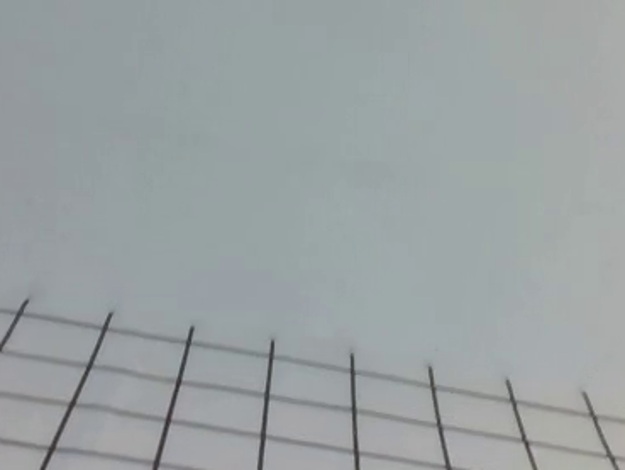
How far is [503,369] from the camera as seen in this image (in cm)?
56.3

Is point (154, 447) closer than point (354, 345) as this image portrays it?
Yes

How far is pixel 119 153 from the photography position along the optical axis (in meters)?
0.510

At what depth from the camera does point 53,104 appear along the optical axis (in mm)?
500

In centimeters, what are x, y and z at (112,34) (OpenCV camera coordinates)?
(-9.5, -9.5, 48.5)

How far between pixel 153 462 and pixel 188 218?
135mm

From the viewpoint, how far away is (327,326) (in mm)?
552

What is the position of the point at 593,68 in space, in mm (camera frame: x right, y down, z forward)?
(135, -80, 490)

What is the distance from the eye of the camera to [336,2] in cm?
47.8

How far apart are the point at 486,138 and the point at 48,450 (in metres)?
0.251

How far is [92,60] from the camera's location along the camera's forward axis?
49.1 centimetres

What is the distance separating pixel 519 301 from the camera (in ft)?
1.789

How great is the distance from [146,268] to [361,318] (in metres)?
0.117

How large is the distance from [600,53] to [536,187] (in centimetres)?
7.3

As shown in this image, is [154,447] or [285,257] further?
[285,257]

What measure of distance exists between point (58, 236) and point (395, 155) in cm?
17.8

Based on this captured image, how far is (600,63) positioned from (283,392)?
22.1 centimetres

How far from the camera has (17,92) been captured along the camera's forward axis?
49.7cm

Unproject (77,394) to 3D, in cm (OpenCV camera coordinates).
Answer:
(-10.8, 7.3, 47.3)

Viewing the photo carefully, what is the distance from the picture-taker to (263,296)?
1.785 feet
